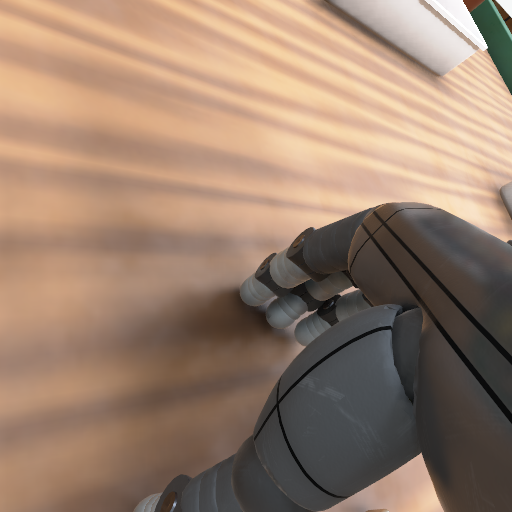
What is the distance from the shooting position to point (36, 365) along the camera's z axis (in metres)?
0.125

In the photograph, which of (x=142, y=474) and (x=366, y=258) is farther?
(x=142, y=474)

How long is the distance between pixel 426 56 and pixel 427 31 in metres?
0.038

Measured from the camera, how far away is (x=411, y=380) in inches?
2.85

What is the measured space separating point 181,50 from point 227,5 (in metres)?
0.073

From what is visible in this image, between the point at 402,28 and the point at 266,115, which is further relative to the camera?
the point at 402,28

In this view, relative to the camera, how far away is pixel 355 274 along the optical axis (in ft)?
0.338

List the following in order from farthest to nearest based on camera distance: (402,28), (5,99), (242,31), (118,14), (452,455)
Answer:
(402,28) → (242,31) → (118,14) → (5,99) → (452,455)

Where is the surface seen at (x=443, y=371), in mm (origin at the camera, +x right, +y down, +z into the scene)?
(25, 15, 63)

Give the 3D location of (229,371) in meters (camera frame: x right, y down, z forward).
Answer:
(-0.009, 0.041, 0.165)

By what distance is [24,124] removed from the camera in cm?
15.4

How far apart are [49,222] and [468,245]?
0.391ft

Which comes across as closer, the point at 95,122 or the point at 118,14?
the point at 95,122

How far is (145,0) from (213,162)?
0.299 feet

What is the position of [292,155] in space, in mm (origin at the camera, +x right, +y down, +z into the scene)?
(20, -55, 255)

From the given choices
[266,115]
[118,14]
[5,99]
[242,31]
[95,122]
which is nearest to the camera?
[5,99]

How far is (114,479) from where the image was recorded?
0.411 feet

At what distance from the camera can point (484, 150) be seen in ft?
1.741

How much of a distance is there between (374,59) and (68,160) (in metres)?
0.337

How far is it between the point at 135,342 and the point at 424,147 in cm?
33.6

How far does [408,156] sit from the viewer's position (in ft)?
1.207

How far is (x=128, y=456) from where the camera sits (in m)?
0.130

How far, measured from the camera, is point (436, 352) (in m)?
0.066
